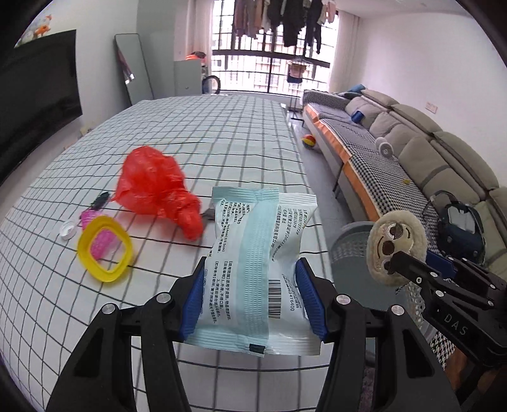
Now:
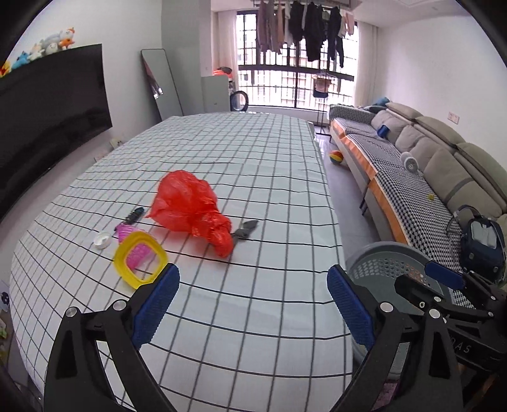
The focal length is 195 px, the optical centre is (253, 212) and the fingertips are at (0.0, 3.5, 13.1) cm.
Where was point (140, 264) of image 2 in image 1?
[105, 253]
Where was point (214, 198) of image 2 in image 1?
[181, 176]
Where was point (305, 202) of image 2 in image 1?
[280, 180]
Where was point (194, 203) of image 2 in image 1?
[160, 181]
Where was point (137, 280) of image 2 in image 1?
[102, 271]
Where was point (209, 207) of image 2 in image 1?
[176, 185]
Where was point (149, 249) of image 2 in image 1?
[114, 235]
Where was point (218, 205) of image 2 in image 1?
[186, 183]
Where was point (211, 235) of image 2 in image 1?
[178, 216]
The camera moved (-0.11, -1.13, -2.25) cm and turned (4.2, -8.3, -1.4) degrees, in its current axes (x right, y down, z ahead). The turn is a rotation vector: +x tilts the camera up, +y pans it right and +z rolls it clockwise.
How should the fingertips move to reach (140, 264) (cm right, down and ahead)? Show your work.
In image 1: (105, 253)
Lens distortion: too large to triangulate
Estimated depth ≈ 25.0 cm
Right of the camera ≈ -17.1 cm
Down from the camera ≈ 7.9 cm
Offset = (right, down, depth) - fingertips = (-17.1, 7.9, 25.0) - (0.0, 3.5, 13.1) = (-17.1, 4.4, 11.9) cm
Between the fingers? no
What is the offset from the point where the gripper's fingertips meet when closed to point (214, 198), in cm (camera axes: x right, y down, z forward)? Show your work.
In image 1: (181, 176)
Lens distortion: small
Without the rotation = (181, 176) rotated by (-4.2, 8.3, 1.4) degrees = (213, 190)
Parallax in y = 190 - 198 = -8 px, too small to triangulate
Estimated depth ≈ 27.6 cm
Right of the camera ≈ -5.7 cm
Down from the camera ≈ -2.0 cm
Offset = (right, down, depth) - fingertips = (-5.7, -2.0, 27.6) - (0.0, 3.5, 13.1) = (-5.7, -5.5, 14.5) cm
Between the fingers? no
